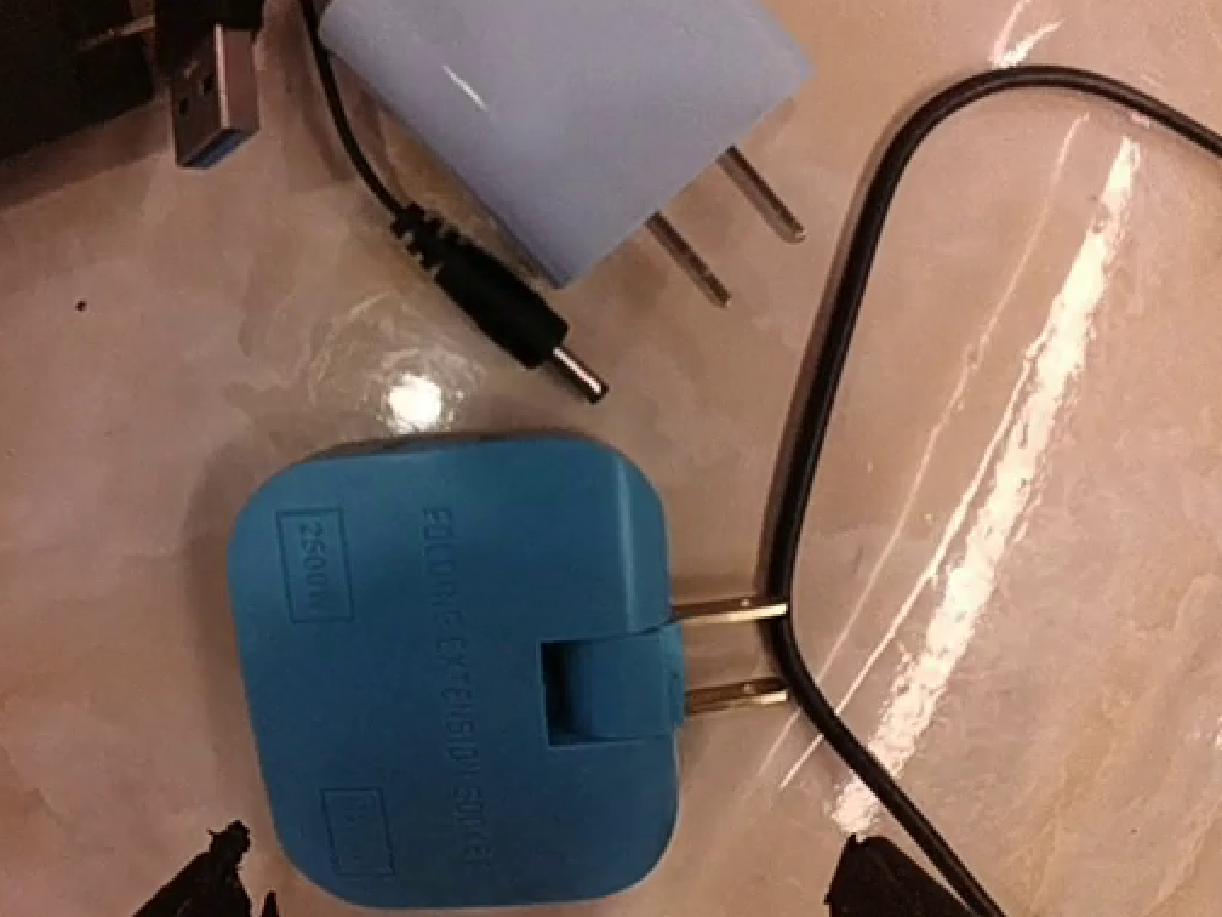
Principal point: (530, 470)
Estimate the camera-relative 3D coordinates of the blue adapter. Units: mm. Axes: x right, y down, z forward.
Answer:
[-9, 22, 105]
